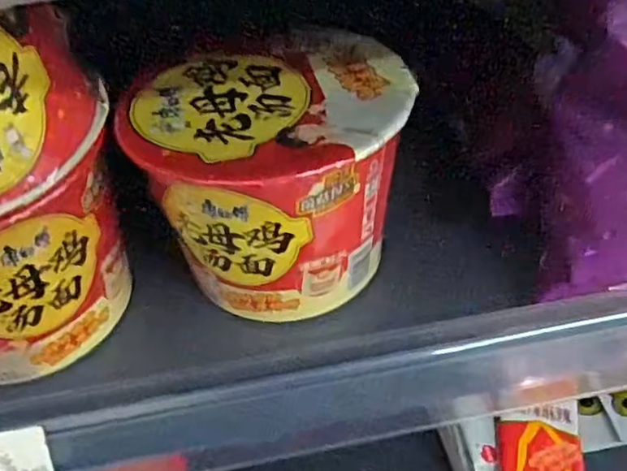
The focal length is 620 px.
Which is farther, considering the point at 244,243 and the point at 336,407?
the point at 336,407

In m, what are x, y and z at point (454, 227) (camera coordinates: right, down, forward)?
(0.075, -0.004, 0.332)

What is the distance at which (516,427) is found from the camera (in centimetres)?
51.9

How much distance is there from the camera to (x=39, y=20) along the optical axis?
23.1 centimetres

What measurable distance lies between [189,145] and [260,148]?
2.9 centimetres

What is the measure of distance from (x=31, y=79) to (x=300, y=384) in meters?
0.192

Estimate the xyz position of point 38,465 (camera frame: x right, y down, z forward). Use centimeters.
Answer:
(-12.8, 10.7, 29.0)

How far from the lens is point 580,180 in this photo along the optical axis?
29.8 cm

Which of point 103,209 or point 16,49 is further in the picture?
point 103,209

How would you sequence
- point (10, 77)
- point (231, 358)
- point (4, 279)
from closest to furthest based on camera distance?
point (10, 77)
point (4, 279)
point (231, 358)

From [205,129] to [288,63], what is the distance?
0.210ft

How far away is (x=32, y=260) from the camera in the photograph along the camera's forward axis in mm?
254

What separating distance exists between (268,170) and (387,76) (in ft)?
0.266

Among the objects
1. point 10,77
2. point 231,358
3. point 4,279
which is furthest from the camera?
point 231,358

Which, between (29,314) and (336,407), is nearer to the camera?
(29,314)

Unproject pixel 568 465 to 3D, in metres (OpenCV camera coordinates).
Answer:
(0.209, 0.189, 0.513)

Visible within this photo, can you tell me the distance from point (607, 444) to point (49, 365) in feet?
1.482

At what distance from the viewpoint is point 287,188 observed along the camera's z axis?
0.792ft

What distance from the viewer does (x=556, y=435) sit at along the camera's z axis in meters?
0.527

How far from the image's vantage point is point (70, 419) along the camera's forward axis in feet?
0.963

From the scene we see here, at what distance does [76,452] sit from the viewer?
299 millimetres

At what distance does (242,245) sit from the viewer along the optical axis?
0.271m

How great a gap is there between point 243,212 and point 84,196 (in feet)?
0.230
